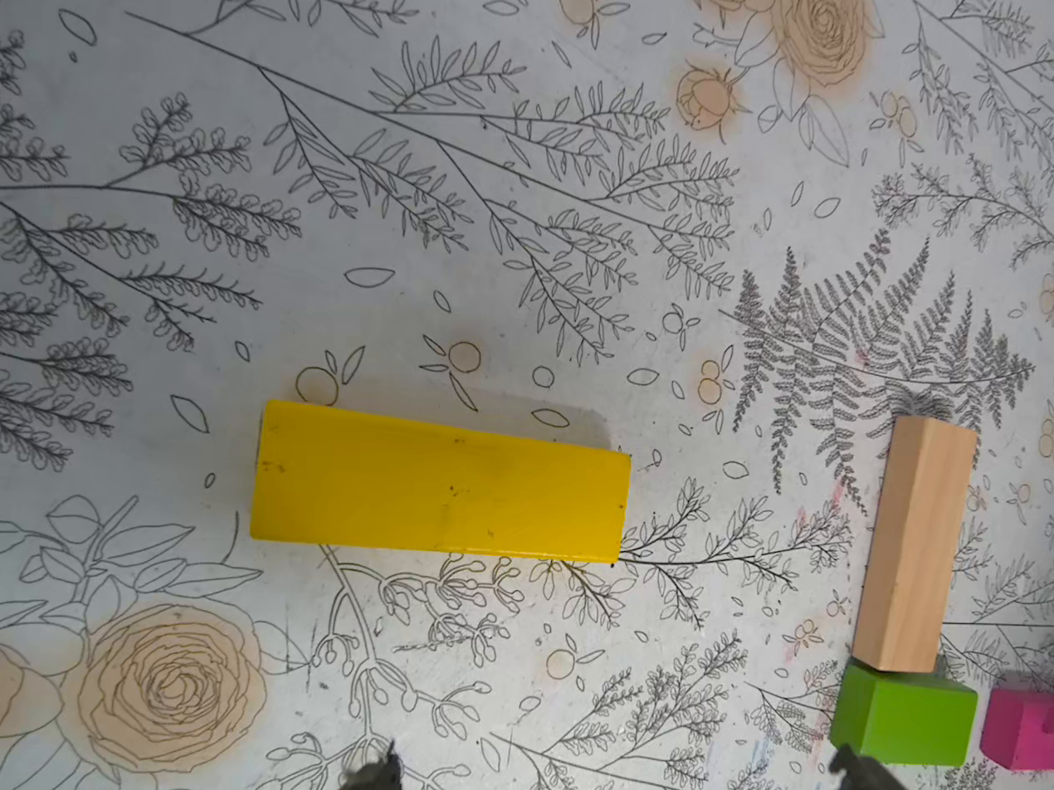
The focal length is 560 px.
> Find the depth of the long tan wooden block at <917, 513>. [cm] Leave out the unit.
20.3
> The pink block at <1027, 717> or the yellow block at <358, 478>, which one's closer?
yellow block
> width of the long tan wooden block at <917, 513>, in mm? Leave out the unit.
31
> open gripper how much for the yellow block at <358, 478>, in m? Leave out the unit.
0.029
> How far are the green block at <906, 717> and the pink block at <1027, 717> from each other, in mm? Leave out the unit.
77
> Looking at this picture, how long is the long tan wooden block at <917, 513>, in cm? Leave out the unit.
8.7
